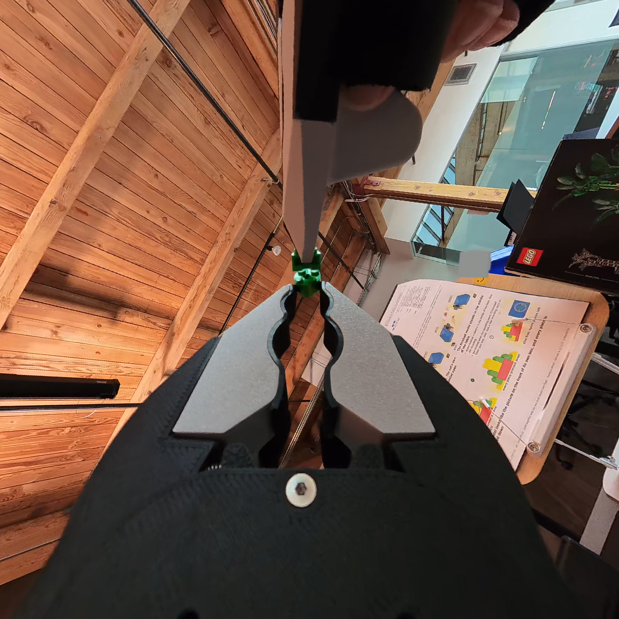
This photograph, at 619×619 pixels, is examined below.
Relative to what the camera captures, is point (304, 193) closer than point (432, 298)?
Yes

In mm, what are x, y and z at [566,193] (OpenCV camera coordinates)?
(371, -167, 374)

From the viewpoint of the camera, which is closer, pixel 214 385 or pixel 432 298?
pixel 214 385

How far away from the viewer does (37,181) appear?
5.434 feet

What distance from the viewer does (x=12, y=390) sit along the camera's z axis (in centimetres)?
159.2

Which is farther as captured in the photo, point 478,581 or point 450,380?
point 450,380

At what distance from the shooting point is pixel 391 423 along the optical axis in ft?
0.216

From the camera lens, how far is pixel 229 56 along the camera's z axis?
2247 millimetres

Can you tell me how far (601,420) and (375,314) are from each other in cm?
317.6

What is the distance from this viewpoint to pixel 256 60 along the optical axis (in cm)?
241.4

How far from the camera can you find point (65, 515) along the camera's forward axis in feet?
8.149

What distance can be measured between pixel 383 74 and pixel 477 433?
11.1 cm

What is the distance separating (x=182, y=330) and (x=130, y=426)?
279.4 cm

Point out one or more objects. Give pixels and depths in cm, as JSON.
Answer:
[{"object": "black Lego box", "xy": [569, 217], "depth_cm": 37.1}]

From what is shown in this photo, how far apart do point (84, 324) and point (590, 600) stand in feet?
9.309

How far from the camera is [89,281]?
2.042 m

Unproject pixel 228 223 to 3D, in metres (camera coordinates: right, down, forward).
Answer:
(-0.857, -0.915, 2.756)

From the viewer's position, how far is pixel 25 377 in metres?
1.647
